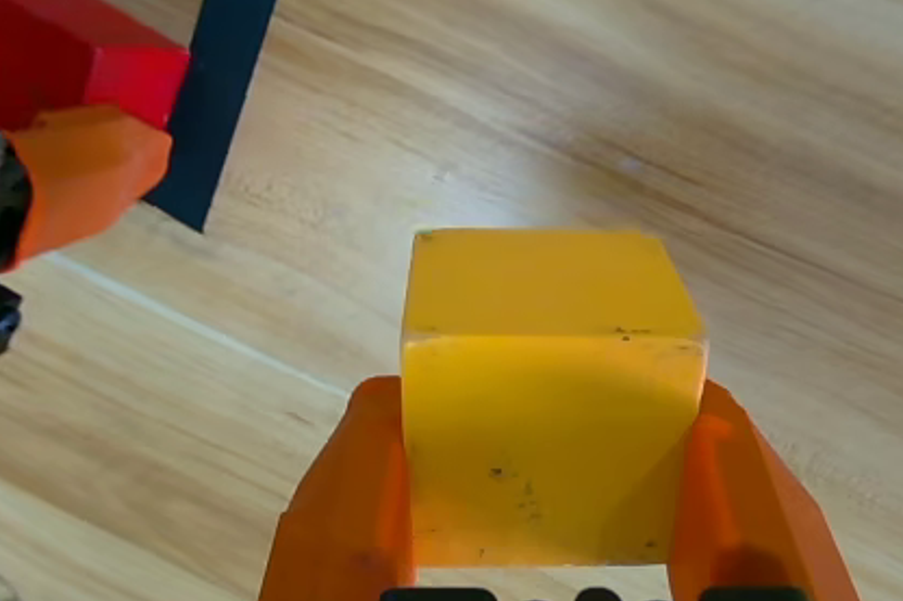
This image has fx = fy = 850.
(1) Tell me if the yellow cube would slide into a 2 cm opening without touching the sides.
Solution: No
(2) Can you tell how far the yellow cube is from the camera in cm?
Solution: 11.9 cm
